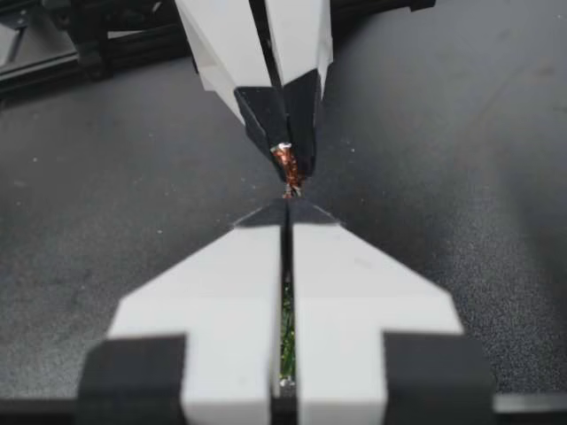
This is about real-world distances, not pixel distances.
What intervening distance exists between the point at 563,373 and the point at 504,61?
26.4 centimetres

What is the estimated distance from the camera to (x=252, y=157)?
0.462 meters

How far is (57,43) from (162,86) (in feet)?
0.585

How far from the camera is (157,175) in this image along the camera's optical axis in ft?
1.555

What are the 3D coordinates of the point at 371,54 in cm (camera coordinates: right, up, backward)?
(8.1, 14.9, -50.4)

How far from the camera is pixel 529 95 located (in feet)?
1.426

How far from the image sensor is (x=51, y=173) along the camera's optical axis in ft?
1.661

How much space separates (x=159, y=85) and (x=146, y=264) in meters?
0.208

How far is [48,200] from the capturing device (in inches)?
19.17

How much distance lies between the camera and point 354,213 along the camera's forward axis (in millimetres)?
405

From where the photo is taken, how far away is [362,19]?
1.761ft

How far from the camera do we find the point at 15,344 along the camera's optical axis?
16.00 inches

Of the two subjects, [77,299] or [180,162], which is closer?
[77,299]

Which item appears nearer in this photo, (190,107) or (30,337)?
(30,337)

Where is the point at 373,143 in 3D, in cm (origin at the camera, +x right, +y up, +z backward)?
(7.2, 6.0, -44.1)

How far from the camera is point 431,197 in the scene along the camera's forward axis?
399mm

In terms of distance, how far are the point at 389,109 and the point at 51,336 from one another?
1.021 feet

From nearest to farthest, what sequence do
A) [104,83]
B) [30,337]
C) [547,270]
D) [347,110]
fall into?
[547,270] → [30,337] → [347,110] → [104,83]

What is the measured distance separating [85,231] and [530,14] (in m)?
0.420

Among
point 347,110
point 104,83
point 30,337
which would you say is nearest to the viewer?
point 30,337

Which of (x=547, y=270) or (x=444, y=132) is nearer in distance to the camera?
(x=547, y=270)

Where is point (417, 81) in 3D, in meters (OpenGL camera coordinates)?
(0.114, 0.116, -0.471)

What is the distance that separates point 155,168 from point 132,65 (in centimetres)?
15.9
